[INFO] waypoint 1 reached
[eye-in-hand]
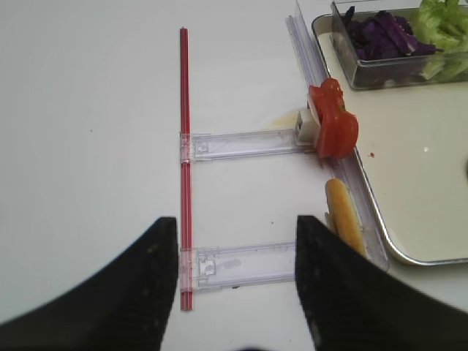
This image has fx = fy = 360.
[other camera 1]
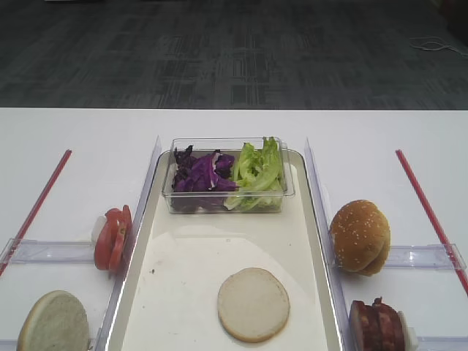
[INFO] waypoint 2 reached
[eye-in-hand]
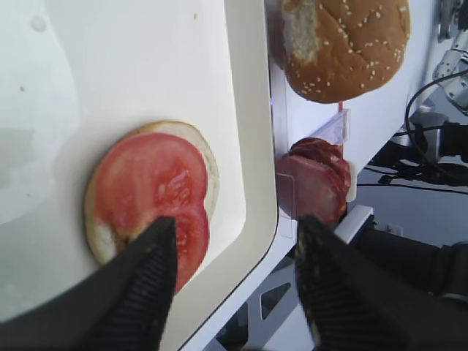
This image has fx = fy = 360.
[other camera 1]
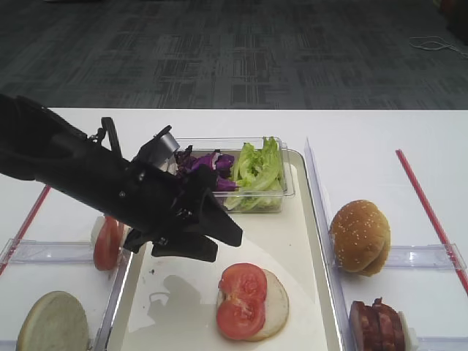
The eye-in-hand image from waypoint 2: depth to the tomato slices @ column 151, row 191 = 17 cm
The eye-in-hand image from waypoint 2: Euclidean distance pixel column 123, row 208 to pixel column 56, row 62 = 7 cm
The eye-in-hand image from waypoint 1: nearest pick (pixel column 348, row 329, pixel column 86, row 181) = Pixel column 348, row 329
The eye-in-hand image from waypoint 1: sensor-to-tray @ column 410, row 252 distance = 34 cm
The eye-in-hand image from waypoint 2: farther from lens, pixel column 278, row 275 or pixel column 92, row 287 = Pixel column 278, row 275
